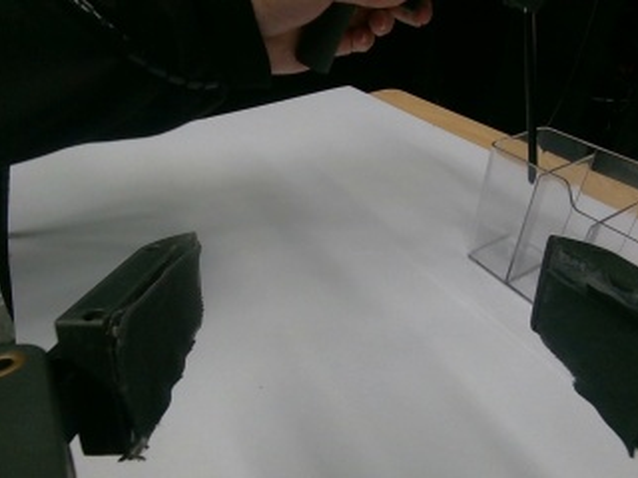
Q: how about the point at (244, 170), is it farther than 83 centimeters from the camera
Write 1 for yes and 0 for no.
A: 0
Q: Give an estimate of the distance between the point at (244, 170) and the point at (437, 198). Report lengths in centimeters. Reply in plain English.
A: Straight-line distance, the point at (244, 170) to the point at (437, 198): 21.3 centimeters.
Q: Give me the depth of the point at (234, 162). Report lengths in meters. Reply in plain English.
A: In camera coordinates, the point at (234, 162) has a depth of 0.504 meters.
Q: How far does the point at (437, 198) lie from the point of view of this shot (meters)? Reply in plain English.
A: The depth of the point at (437, 198) is 0.431 meters.
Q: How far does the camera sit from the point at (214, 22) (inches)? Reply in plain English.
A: The estimated depth of the point at (214, 22) from the camera is 9.9 inches.
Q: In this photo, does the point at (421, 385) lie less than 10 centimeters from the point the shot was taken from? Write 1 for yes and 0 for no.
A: 0
